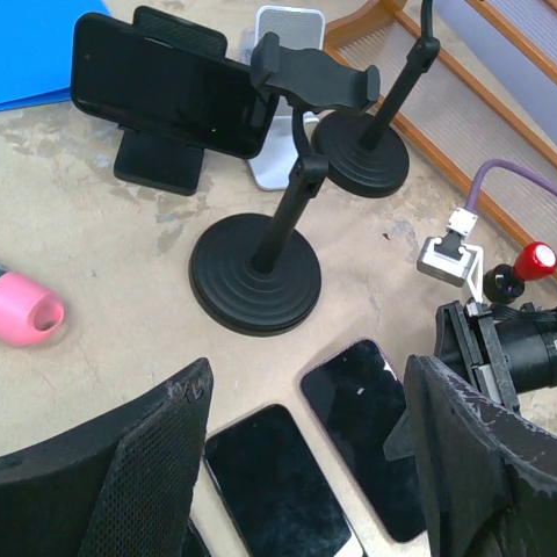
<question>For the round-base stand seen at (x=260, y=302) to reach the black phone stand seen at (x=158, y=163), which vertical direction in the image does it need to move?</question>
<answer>up</answer>
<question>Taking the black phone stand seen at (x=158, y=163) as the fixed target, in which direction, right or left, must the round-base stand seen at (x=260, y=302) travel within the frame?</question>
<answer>left</answer>
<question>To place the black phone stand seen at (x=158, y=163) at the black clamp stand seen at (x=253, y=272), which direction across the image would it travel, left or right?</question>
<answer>right</answer>
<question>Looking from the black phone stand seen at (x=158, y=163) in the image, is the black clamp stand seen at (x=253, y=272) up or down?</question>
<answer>down</answer>
